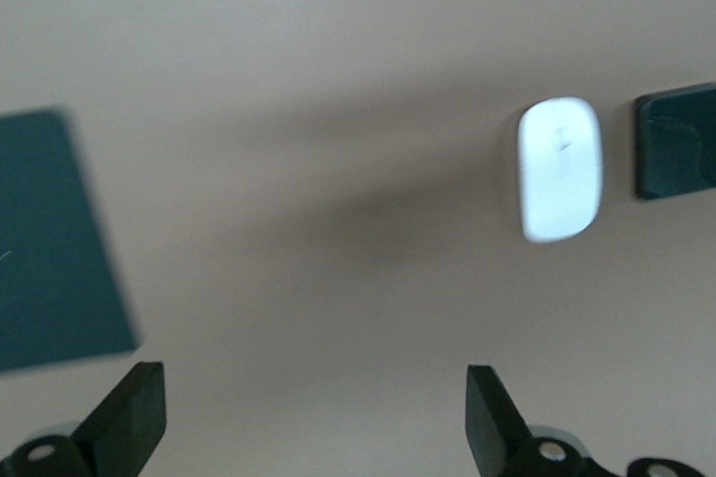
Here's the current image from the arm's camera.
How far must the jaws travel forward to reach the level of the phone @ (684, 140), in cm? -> Close to 24.6 cm.
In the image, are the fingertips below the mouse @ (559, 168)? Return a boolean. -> True.
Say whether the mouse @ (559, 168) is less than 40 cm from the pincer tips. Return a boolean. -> true
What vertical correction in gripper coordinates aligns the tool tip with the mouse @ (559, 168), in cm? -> Go 5.3 cm up.
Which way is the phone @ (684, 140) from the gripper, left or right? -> Right!
